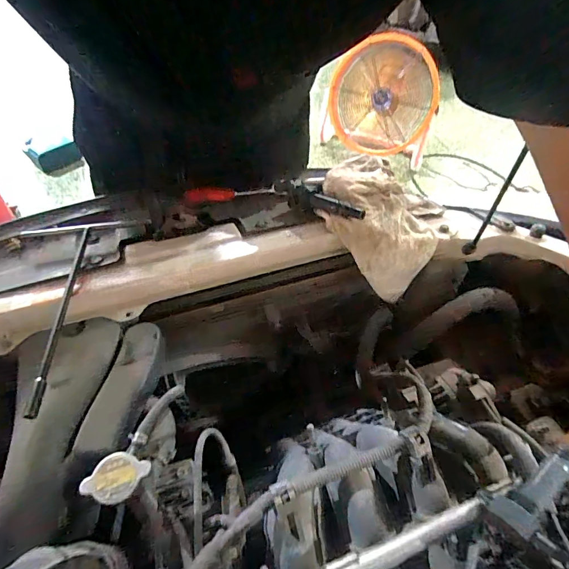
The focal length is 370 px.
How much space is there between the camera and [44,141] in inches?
72.38

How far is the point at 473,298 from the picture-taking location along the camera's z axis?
1.965ft

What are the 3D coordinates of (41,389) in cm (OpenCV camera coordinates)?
(-27.7, 12.0, 42.2)

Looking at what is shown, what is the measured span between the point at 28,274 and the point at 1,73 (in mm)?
1846

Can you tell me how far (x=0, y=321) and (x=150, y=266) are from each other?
19.8 cm

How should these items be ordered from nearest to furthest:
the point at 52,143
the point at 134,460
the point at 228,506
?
the point at 134,460
the point at 228,506
the point at 52,143

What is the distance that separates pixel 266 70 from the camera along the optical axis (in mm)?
647

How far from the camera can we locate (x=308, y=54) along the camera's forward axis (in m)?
0.623

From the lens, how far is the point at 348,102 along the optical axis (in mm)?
1895

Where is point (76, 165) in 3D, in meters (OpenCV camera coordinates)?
(-1.035, -0.588, 1.871)

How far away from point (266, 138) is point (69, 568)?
2.140ft

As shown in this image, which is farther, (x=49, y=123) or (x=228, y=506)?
(x=49, y=123)

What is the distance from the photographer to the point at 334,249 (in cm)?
60.8

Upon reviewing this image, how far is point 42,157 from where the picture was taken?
1.813 m

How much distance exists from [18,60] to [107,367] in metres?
2.109

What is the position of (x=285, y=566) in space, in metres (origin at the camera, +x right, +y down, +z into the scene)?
(0.001, 0.278, 0.359)

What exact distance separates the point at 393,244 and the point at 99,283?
17.38 inches

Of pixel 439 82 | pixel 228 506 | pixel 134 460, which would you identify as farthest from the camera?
pixel 439 82

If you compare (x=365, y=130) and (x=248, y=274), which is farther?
(x=365, y=130)

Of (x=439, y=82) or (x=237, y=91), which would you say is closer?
(x=237, y=91)

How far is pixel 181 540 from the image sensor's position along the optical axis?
380 mm

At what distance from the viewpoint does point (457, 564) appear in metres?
0.380

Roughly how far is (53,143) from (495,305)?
2073mm
